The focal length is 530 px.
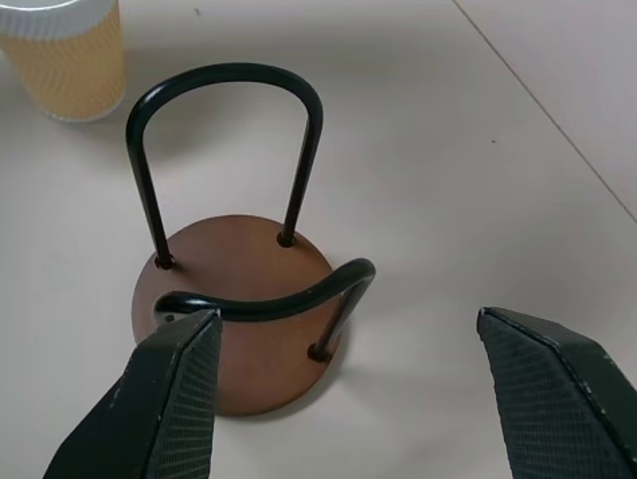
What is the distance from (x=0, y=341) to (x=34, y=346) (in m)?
0.016

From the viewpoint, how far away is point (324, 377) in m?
0.265

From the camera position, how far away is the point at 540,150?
361mm

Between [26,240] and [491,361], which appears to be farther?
[26,240]

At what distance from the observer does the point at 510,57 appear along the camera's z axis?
39.5cm

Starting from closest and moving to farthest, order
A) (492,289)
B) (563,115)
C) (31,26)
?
(31,26) → (492,289) → (563,115)

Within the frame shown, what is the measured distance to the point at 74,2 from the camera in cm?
23.8

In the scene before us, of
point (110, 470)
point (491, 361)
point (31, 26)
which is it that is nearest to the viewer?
point (110, 470)

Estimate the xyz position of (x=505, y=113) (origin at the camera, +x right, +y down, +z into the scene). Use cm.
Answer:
(12.6, -8.4, 37.0)

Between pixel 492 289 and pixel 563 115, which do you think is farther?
pixel 563 115

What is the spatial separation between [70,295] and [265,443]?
0.122m

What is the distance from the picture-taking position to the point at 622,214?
34.8 cm

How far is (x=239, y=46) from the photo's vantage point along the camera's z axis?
13.92 inches

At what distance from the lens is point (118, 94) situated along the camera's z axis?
0.313 meters

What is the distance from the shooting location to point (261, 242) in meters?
0.286

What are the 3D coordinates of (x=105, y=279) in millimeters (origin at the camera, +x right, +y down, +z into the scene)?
(-109, 20, 269)

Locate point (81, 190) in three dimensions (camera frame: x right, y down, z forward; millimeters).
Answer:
(-131, -27, 290)

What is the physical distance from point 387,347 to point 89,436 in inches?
8.86

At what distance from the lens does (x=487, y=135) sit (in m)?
0.358

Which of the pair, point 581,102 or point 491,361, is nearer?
point 491,361

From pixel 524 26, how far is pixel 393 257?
0.231 metres

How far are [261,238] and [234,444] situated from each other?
0.106 metres
